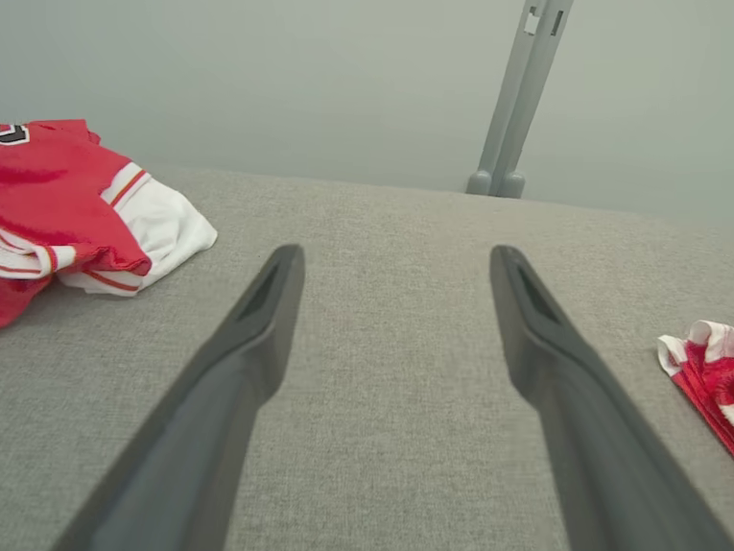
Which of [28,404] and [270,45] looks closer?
[28,404]

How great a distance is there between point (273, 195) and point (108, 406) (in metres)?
0.208

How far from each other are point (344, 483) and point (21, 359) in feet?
0.542

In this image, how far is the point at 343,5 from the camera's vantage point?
1.865 feet

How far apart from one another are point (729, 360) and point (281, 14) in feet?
1.916

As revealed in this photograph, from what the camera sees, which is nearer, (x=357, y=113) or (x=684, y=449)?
(x=684, y=449)

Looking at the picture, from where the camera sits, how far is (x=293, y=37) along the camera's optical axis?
59.1 centimetres

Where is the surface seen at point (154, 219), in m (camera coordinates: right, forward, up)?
(-0.134, 0.299, 0.036)

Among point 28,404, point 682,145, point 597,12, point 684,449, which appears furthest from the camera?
point 682,145

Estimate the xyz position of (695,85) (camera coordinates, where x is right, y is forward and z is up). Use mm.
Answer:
(505, 672, 290)

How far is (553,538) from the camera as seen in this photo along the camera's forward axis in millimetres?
197

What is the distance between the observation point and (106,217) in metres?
0.263

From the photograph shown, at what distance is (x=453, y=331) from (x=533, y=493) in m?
0.093

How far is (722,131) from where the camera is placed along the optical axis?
0.723 metres

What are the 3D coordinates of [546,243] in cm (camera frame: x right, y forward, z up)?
(14.3, 36.7, 2.6)

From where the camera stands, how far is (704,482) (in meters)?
0.221

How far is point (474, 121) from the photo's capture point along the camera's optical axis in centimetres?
68.5

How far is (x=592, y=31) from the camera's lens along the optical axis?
0.616 meters

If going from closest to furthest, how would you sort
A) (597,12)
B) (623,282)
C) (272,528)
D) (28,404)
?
(272,528), (28,404), (623,282), (597,12)

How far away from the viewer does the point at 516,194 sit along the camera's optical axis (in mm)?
779

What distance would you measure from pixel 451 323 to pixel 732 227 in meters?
0.372

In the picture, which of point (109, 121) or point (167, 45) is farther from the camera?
point (109, 121)

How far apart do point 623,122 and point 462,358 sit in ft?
2.090
